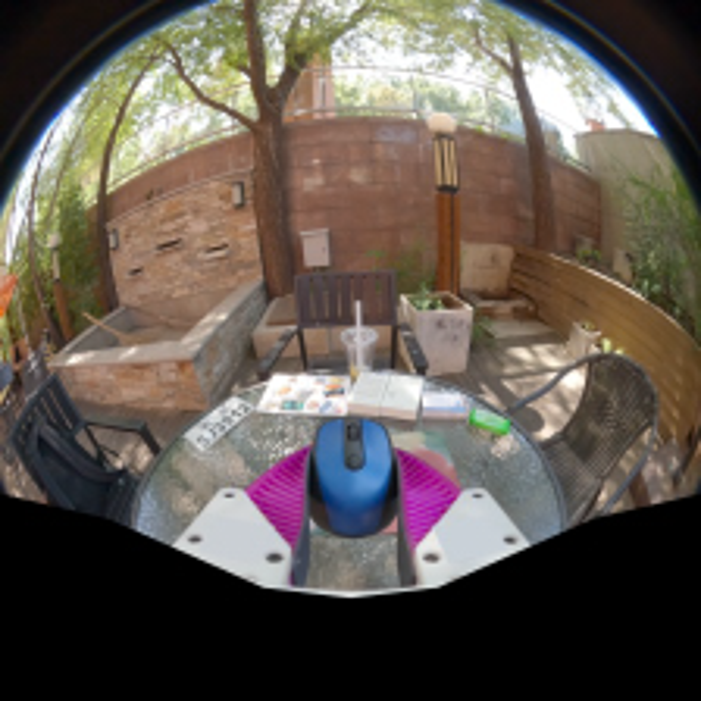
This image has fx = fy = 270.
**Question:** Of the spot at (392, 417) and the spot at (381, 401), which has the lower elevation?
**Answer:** spot at (392, 417)

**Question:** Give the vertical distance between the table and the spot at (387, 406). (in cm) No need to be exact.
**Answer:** 2

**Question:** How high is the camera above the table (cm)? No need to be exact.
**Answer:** 39

